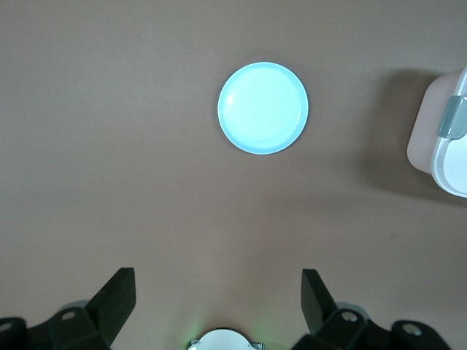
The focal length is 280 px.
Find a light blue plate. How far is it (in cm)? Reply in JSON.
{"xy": [263, 100], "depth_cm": 58.9}
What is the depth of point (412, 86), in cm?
57.5
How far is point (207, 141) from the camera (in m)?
0.621
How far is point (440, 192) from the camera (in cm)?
61.8
